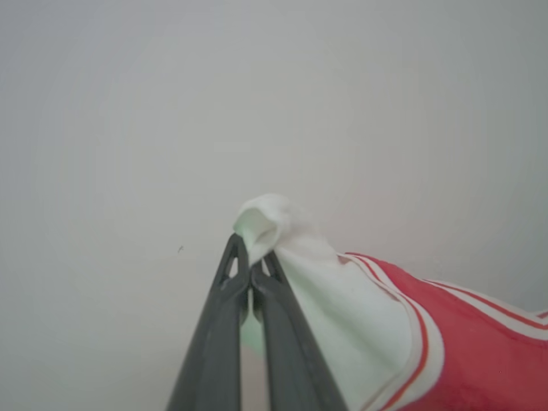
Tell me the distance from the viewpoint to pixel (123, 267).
12.7 in.
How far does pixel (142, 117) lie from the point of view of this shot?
12.0 in.
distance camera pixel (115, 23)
11.2 in.
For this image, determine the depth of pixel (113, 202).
12.1 in.
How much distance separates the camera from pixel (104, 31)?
11.2 in.
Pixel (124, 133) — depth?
11.9 in.
